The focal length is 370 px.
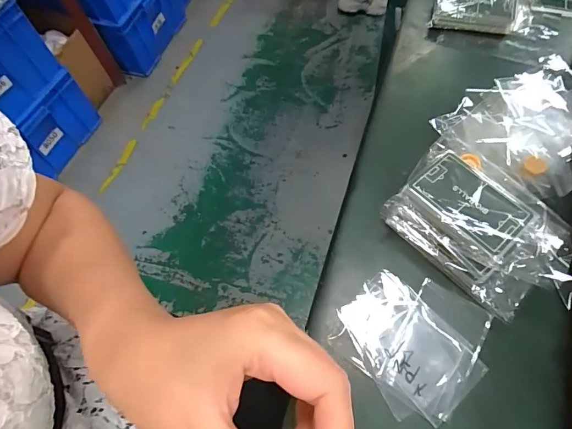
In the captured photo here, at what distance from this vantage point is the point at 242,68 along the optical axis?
1.62 m

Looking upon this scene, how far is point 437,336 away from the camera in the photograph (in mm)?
274

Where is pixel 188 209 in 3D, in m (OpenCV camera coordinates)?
(-0.309, -0.017, 1.249)

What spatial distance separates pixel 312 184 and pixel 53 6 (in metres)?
1.02

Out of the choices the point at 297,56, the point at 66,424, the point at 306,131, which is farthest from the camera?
the point at 297,56

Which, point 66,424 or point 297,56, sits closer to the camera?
point 66,424

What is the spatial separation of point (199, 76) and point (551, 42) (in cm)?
142.9

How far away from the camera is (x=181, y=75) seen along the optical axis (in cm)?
159.4

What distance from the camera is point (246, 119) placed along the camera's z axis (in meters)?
1.43

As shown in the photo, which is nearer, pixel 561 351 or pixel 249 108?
pixel 561 351

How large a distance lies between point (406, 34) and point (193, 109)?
1.17 m

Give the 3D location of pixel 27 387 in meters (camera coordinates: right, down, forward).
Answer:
(-0.144, 0.097, 0.227)

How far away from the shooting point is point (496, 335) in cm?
26.6

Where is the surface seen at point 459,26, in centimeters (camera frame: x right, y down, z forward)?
(20.8, -22.5, 42.7)

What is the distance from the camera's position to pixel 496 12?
41.4 centimetres

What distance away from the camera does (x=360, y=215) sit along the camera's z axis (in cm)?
33.1

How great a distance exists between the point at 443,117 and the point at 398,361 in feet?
0.79

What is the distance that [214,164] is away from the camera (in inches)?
52.26

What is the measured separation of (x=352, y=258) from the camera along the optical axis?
1.019 feet

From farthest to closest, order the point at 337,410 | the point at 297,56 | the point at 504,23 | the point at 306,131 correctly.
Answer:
the point at 297,56 > the point at 306,131 > the point at 504,23 > the point at 337,410

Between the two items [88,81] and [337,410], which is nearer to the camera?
[337,410]

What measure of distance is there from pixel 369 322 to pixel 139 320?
6.56 inches

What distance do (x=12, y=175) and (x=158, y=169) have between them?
1162 mm
